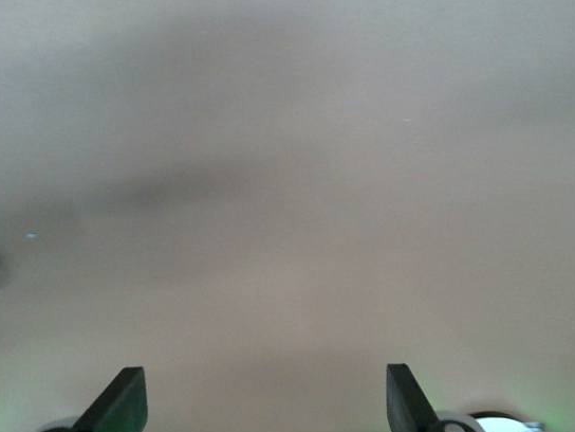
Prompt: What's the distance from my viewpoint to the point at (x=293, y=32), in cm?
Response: Around 35.8 cm.

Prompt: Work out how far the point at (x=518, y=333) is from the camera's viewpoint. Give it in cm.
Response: Around 53.3 cm.

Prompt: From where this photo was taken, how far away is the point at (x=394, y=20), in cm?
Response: Around 35.2 cm.

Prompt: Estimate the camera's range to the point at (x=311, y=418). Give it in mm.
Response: Around 634 mm.

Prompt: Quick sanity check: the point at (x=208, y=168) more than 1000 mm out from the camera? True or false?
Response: False.

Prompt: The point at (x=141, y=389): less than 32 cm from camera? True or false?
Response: True.

